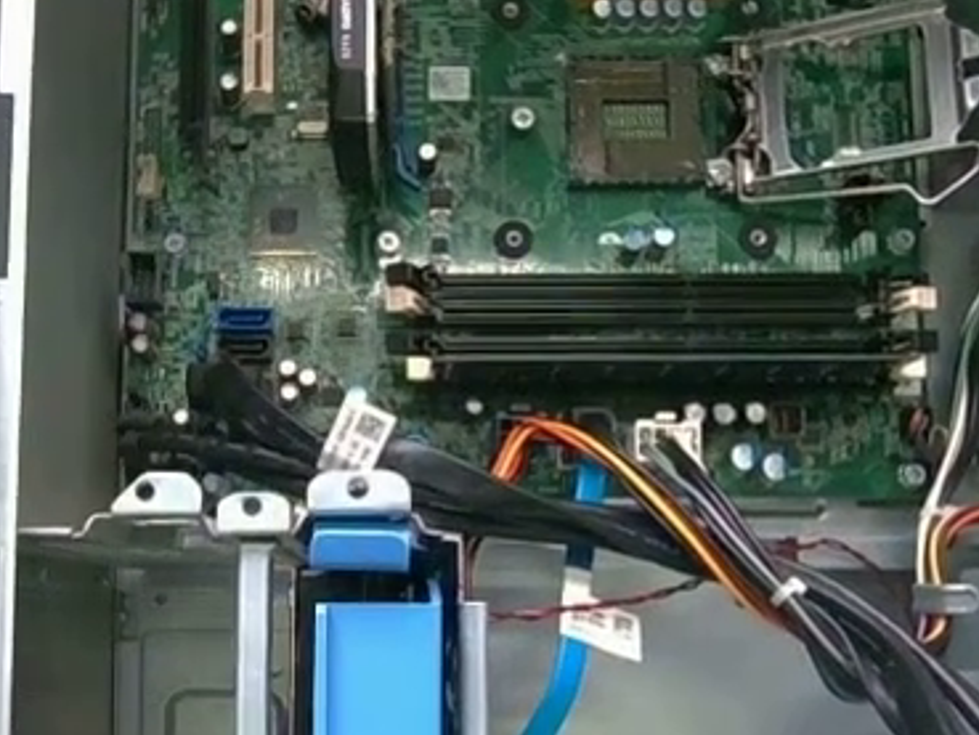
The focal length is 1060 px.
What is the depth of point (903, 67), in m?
0.322
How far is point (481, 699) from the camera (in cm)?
18.6
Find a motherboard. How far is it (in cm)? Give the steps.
Position in the image: (455, 99)
Opposite edges: (134, 162), (892, 180)
Apparent size = √((892 − 134)² + (180 − 162)²) = 758 px
True size ≈ 23.0 cm
Distance = focal length × true size / apparent size = 1060 × 23.0 / 758 = 32.2 cm
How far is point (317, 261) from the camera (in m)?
0.326
